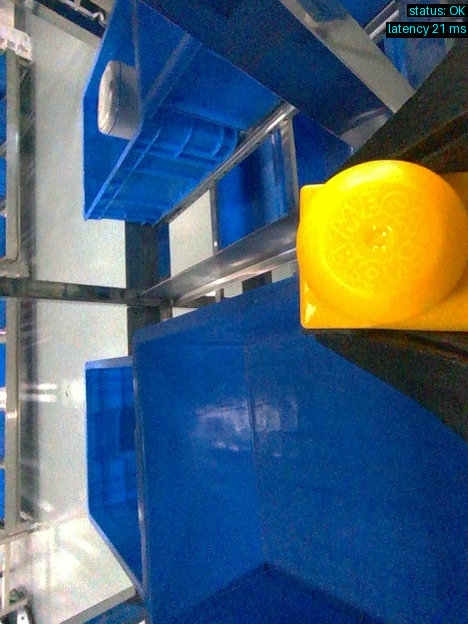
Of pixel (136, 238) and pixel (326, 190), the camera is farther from pixel (136, 238).
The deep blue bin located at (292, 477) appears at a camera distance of 50.1 cm.
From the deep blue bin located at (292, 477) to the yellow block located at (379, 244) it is 49.6 cm.
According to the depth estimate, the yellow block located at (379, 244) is 6.4 cm from the camera.
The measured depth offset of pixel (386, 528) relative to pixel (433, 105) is 33.7 cm.
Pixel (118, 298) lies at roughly 91.3 cm from the camera.
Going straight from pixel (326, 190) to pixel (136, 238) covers 97.0 cm.
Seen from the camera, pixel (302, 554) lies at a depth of 48.5 cm.
